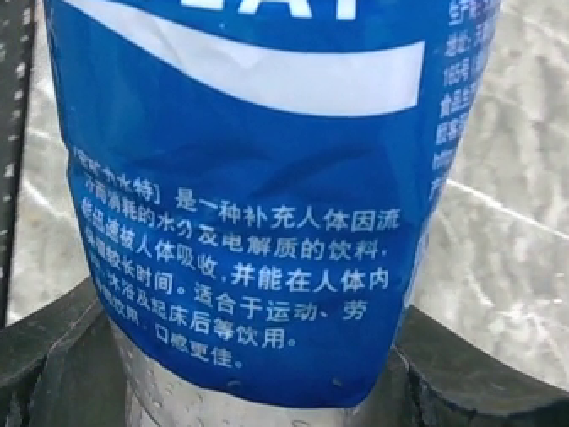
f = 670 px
Quick one: depth of the point at <149, 399>?
=> Measured from the camera, the point at <149, 399> is 90 millimetres away.
What depth would a depth sensor at the camera report for the point at <44, 260>?
=> The distance between the lens and the point at <44, 260> is 264 millimetres.
Length of the straight line joining the point at <292, 360> and the point at <32, 382>?
=> The actual distance between the point at <292, 360> and the point at <32, 382> is close to 31 millimetres.
Is the point at <292, 360> at less than 40 millimetres from the camera? (Y/N)
=> N.
Now find how far the point at <357, 211> is from the point at <149, 399>.
=> The segment joining the point at <149, 399> and the point at <357, 211> has a length of 44 millimetres.
How far is the point at <357, 211> from where the picture was taken?
=> The distance from the camera to the point at <357, 211> is 64 millimetres.
